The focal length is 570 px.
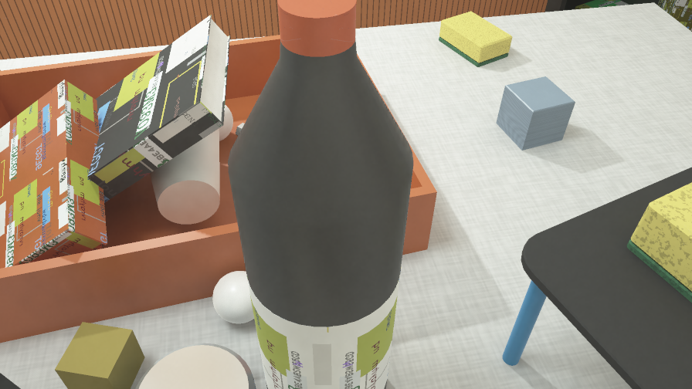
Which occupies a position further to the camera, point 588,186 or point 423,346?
point 588,186

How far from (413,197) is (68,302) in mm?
290

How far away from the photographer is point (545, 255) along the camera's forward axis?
0.357m

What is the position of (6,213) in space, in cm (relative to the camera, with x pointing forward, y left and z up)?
(47.4, 28.3, -1.6)

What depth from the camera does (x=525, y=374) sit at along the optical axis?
44.4cm

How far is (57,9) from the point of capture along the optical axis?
1055 millimetres

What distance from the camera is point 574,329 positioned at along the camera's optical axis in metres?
0.474

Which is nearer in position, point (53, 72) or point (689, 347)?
point (689, 347)

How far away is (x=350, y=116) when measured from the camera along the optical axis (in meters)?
0.231

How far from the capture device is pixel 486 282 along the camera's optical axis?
0.508 meters

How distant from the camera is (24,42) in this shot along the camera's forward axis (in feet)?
3.560

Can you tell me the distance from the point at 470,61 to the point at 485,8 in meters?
0.524

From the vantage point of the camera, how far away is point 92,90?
64.6cm

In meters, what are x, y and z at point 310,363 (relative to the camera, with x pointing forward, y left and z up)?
(0.320, 0.020, -0.095)

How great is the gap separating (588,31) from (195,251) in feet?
2.237

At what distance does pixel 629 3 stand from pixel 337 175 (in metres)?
1.567

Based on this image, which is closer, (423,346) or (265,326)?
(265,326)
